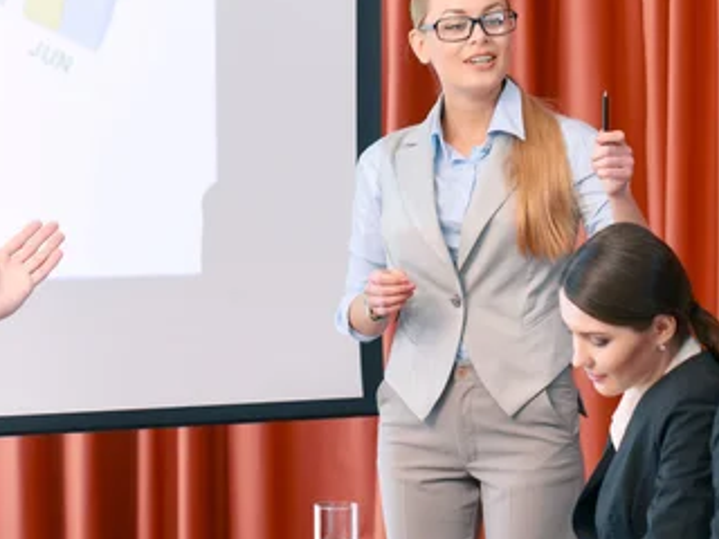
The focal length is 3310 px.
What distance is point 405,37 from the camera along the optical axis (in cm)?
773

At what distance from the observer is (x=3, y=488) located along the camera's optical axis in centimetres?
750

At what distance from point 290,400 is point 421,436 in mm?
737

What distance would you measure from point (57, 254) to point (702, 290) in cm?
259

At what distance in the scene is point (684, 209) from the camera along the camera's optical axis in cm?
727

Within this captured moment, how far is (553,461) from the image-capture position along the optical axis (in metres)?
5.69

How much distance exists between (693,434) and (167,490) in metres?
3.81

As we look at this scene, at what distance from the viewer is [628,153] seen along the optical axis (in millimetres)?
5503

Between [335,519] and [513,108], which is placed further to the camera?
[513,108]

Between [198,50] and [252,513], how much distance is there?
180 cm

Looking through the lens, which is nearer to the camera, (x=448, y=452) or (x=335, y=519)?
(x=335, y=519)

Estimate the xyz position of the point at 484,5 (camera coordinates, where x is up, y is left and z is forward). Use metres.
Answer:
(0.46, -0.22, 5.74)

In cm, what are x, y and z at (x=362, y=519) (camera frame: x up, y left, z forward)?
(-60, -1, 796)

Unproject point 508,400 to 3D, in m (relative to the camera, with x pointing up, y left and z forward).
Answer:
(-0.23, -0.26, 5.67)

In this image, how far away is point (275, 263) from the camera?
21.1ft

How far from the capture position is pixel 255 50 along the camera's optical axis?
6415 mm

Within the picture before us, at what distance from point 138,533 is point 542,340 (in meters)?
2.21

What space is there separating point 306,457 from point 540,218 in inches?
92.6

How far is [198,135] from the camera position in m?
6.33

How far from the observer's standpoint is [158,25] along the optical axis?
6.27 m
